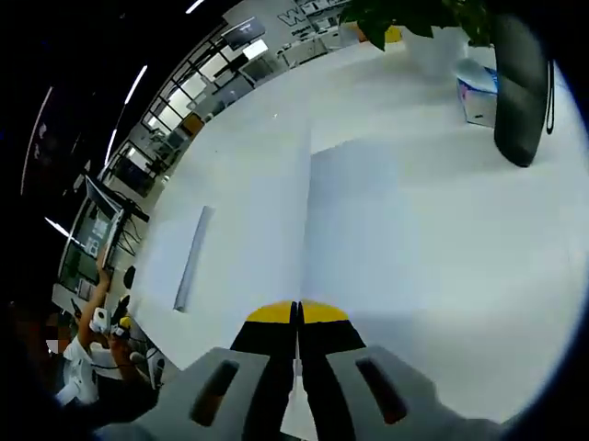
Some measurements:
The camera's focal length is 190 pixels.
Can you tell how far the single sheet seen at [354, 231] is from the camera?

7.6 in

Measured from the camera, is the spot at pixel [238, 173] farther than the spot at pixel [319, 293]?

yes

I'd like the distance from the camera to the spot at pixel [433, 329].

4.1 in

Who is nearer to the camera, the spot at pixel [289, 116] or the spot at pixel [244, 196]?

the spot at pixel [244, 196]

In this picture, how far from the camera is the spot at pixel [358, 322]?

5.6 in

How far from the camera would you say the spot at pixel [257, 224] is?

11.0 in

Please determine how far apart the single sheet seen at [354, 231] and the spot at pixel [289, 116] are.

14.2 in

